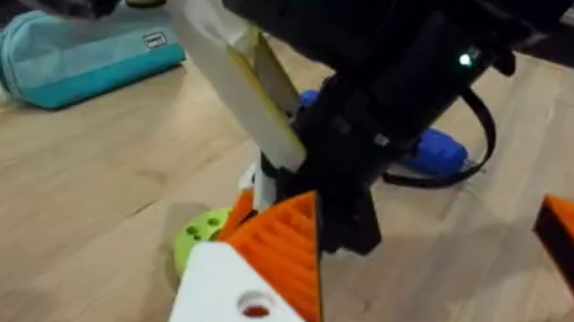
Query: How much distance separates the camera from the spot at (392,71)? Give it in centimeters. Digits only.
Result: 22.5
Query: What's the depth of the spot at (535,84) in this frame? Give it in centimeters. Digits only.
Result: 75.0
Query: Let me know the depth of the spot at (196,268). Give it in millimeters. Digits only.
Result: 117
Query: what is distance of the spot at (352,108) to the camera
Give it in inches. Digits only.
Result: 9.5
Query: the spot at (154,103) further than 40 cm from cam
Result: Yes.
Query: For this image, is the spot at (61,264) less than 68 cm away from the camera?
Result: Yes.
